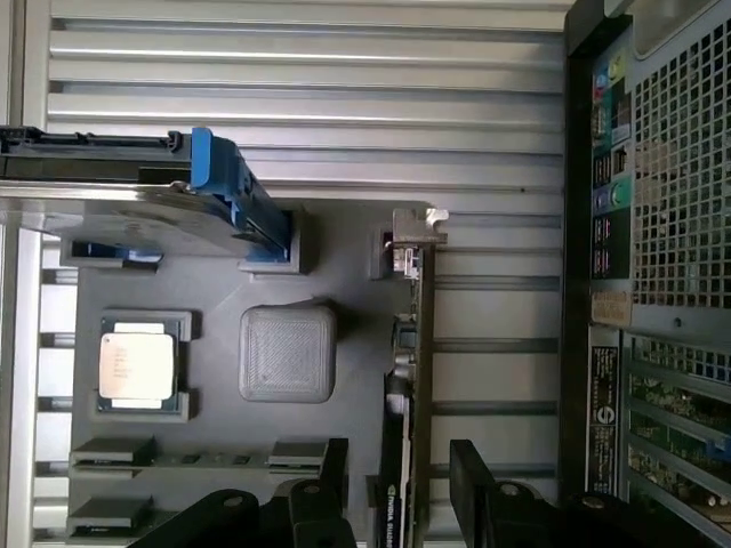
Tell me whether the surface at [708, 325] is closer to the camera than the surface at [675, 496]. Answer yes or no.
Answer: yes
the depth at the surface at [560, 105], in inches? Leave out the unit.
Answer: 11.4
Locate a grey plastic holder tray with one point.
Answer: [218, 287]
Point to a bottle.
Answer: not in view
